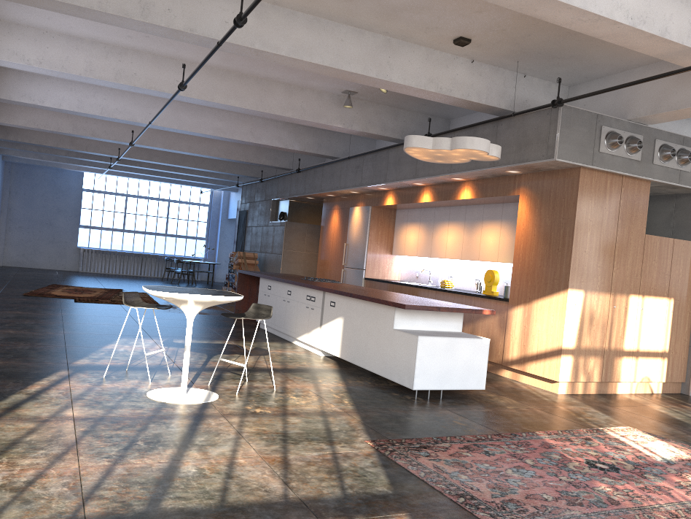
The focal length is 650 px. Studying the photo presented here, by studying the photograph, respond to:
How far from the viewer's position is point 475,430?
5493 millimetres

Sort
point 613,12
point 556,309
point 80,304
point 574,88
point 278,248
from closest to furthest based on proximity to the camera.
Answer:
point 613,12, point 556,309, point 574,88, point 80,304, point 278,248

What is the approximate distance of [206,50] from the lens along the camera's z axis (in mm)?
8812

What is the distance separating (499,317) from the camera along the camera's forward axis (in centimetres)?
866

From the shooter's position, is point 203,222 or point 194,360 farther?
point 203,222

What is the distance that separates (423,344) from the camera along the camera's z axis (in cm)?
652

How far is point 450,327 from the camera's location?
23.9ft

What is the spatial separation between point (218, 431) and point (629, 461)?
3.15 metres

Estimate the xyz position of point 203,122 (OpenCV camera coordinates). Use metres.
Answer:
(-2.68, -2.58, 12.45)

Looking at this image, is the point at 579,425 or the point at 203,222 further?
the point at 203,222

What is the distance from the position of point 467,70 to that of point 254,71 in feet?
10.8

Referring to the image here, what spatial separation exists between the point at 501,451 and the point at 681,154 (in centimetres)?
515

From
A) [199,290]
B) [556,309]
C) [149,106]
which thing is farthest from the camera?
[149,106]

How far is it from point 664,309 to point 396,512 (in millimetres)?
6119

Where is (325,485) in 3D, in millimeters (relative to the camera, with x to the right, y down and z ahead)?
(-119, 1352, 3854)

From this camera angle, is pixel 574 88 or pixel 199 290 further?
pixel 574 88

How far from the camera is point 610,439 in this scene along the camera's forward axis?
5.50m

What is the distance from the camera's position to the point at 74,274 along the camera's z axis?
21.7m

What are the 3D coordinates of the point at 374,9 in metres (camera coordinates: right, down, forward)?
(0.30, -2.59, 6.77)

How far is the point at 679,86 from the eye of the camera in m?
7.01

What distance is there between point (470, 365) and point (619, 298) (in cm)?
242

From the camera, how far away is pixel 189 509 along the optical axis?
131 inches

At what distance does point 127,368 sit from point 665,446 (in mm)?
5207
